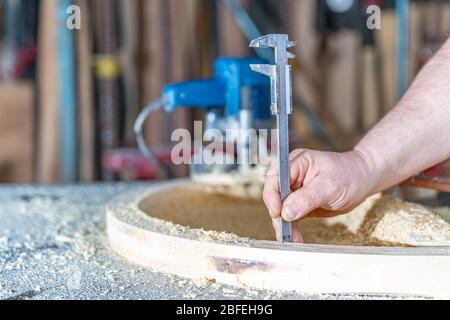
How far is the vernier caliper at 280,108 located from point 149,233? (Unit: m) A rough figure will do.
0.2 m.
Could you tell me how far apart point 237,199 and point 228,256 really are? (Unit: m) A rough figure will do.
0.5 m.
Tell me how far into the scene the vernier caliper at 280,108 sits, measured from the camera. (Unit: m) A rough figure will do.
1.1 m.
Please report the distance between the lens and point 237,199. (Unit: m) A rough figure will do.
1.6 m.
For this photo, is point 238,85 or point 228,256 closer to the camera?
Point 228,256.
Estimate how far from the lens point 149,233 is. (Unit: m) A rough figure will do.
1.2 m.
